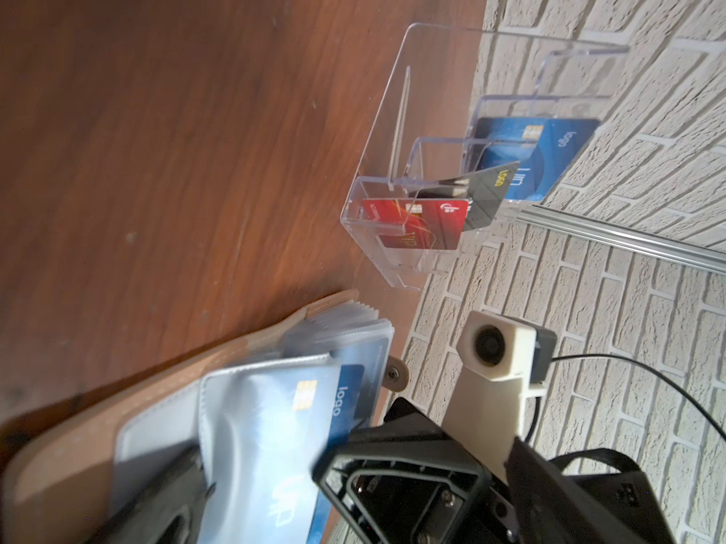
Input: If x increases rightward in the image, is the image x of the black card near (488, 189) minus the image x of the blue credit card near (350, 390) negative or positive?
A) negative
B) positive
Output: B)
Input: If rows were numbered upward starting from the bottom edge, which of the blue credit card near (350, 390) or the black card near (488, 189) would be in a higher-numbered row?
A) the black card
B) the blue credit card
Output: A)
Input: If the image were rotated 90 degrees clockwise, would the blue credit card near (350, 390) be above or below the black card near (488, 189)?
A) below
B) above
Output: B)
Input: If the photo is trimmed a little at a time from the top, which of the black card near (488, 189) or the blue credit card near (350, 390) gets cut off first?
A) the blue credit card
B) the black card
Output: B)
